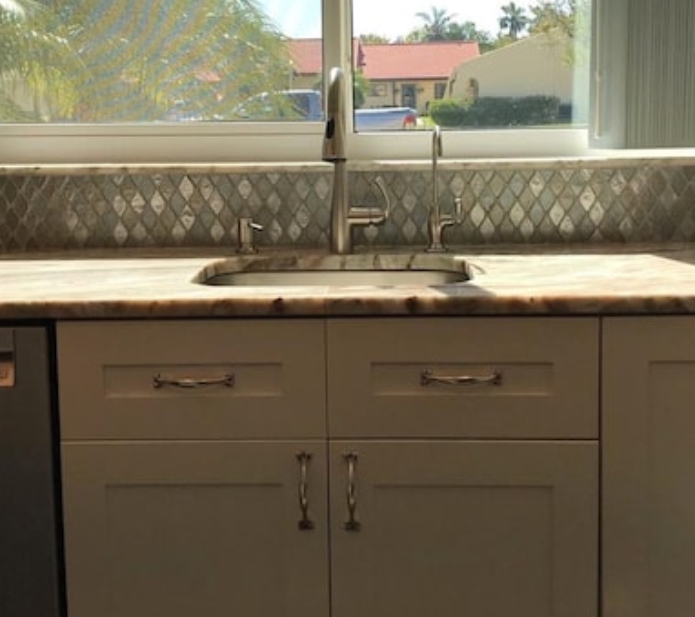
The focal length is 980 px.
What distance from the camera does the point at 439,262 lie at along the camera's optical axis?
2063 millimetres

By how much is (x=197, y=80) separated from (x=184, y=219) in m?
0.33

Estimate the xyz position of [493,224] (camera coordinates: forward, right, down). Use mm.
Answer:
(2181, 324, -186)

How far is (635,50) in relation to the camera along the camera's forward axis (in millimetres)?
2139

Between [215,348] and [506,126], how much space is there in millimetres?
978

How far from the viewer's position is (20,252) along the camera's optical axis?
216 centimetres

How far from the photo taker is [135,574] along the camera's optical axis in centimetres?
170

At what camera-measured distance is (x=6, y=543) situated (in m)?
1.68

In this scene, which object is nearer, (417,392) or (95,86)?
(417,392)

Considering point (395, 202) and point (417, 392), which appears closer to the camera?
point (417, 392)

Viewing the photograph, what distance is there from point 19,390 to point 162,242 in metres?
0.65

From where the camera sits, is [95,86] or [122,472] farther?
[95,86]

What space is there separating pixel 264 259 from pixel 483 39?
0.71 m

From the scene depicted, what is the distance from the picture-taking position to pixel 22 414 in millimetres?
1640

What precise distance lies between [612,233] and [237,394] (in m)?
0.98

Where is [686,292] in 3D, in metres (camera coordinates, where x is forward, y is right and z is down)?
(1.62, 0.55, -0.03)

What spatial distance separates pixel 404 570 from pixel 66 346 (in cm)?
68

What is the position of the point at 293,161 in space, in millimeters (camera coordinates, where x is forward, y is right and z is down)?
(2253, -124, -341)

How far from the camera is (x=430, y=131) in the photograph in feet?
7.38

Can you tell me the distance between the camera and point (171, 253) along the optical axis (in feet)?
6.90

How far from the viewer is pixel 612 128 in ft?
7.12
